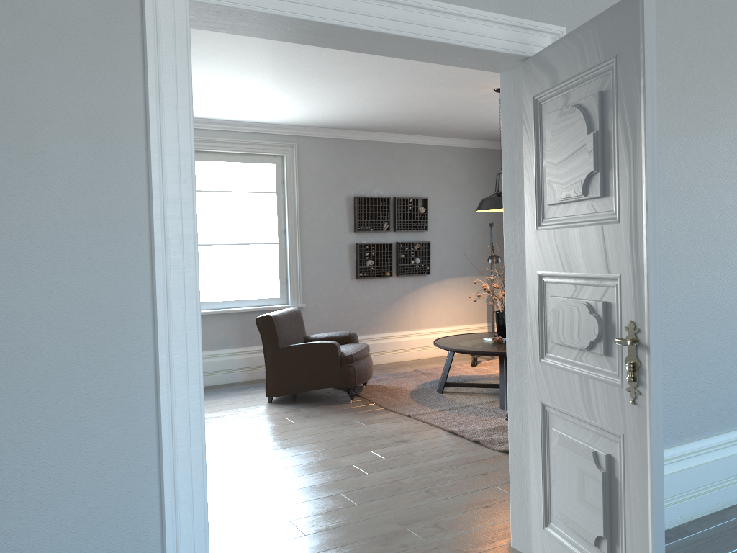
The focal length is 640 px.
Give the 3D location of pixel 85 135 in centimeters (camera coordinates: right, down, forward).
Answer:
(-78, -38, 176)

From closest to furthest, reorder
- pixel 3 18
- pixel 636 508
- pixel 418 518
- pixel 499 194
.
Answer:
1. pixel 3 18
2. pixel 636 508
3. pixel 418 518
4. pixel 499 194

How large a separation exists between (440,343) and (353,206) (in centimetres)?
238

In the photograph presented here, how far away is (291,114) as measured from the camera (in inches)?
254

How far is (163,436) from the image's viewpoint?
6.00 feet

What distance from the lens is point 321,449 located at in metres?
4.30

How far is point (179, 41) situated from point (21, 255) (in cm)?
75

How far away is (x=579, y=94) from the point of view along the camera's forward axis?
223cm

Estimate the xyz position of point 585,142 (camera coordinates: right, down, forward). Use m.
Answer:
(0.73, -0.44, 2.16)

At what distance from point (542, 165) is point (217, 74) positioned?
329 cm

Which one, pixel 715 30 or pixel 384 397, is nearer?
pixel 715 30

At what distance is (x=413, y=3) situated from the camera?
2.24 m

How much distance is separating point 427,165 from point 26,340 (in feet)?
21.8

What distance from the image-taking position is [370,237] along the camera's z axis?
755cm

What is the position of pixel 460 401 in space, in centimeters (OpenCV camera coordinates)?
(80, 111, 552)

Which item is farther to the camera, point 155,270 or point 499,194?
point 499,194

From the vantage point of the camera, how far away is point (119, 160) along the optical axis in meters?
1.81

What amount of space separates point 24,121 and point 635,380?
1.90 meters

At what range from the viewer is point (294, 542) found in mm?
2914

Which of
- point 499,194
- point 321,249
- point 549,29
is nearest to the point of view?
point 549,29

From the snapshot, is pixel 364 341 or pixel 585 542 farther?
pixel 364 341

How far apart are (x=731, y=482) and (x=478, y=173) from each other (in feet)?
18.6

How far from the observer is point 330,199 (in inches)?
287
